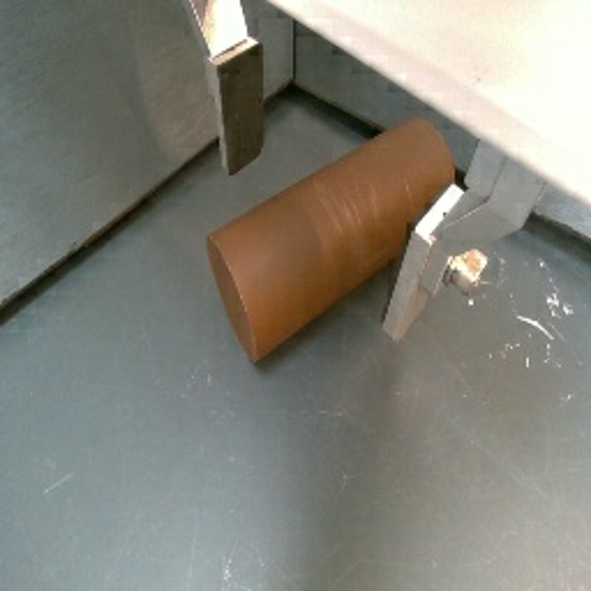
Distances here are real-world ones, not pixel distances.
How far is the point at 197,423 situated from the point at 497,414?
11.1cm

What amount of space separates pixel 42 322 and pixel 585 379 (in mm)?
227

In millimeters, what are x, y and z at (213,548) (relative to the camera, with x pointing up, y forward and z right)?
(-60, 114, -24)

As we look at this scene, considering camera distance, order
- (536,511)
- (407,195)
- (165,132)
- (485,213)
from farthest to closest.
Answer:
(165,132), (407,195), (536,511), (485,213)

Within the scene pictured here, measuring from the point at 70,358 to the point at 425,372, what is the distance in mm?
147

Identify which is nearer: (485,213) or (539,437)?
(485,213)

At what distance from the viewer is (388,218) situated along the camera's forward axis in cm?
14.0

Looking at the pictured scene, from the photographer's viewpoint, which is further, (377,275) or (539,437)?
(377,275)

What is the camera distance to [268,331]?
0.414ft

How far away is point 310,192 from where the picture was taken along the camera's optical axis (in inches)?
5.31

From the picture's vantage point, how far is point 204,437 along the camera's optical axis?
13.3 centimetres

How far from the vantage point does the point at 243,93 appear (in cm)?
12.7

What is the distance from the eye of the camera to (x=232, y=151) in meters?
0.136

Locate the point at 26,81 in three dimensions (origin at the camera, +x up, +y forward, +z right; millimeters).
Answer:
(74, 162, -119)

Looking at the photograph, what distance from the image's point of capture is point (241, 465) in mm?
127

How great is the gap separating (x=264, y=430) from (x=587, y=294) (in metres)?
0.147

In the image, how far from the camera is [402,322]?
0.124 m

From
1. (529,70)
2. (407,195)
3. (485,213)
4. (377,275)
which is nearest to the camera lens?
(529,70)

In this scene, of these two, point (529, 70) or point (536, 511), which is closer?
point (529, 70)

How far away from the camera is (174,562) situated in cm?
11.3

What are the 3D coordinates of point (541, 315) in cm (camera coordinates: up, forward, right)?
(-0.5, 15.2, 10.8)

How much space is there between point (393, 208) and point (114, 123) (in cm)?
14.2

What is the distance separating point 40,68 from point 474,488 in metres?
0.222
